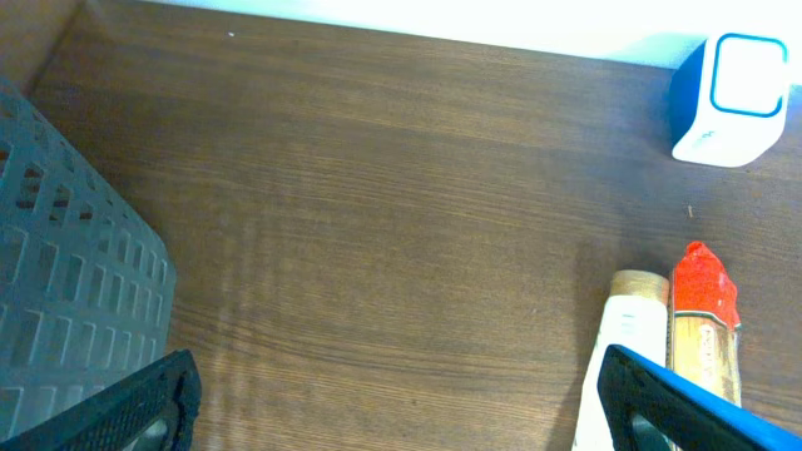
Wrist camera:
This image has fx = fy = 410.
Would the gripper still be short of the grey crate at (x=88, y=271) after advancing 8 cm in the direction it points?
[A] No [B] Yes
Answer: B
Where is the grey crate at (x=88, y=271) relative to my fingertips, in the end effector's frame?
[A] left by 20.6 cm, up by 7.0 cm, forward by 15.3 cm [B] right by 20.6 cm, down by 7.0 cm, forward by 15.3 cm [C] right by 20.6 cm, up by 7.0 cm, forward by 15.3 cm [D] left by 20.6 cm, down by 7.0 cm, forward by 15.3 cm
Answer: D
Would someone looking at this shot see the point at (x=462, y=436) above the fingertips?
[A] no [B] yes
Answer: A
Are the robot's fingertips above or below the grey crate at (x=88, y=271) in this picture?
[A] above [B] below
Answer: B
